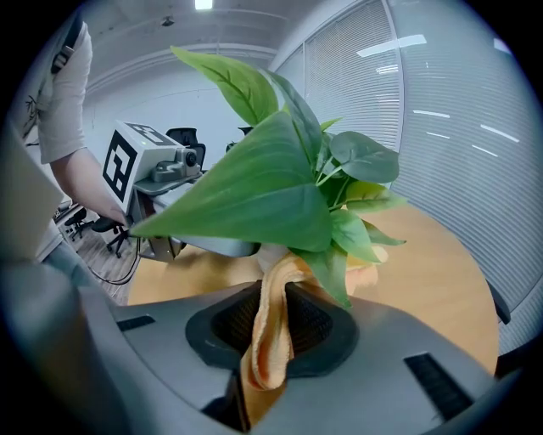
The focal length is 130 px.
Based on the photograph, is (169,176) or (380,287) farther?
(380,287)

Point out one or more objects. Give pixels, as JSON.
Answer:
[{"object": "bunched orange cloth", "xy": [269, 340]}]

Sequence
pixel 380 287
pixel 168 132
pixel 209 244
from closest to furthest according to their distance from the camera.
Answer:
pixel 209 244 → pixel 380 287 → pixel 168 132

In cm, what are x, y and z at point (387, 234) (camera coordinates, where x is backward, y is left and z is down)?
(-26.7, -29.1, 4.4)

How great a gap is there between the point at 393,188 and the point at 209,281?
101.4cm

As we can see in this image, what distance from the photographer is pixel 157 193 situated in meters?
0.093

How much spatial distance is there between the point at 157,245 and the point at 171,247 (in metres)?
0.020

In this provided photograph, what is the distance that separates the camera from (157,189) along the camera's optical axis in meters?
0.094

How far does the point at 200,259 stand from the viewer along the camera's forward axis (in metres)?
0.197

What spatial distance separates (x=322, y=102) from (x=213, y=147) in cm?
199.3

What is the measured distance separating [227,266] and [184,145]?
128.9cm

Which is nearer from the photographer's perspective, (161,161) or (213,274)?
(161,161)

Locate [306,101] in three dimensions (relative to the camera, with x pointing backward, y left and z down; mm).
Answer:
(-1142, -365, -1308)

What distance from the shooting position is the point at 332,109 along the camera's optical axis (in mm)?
898

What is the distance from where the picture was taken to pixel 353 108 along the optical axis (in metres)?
0.718

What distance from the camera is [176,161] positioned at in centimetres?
12.3

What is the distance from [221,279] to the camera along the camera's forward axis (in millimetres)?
169

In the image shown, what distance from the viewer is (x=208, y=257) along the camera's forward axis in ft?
0.661
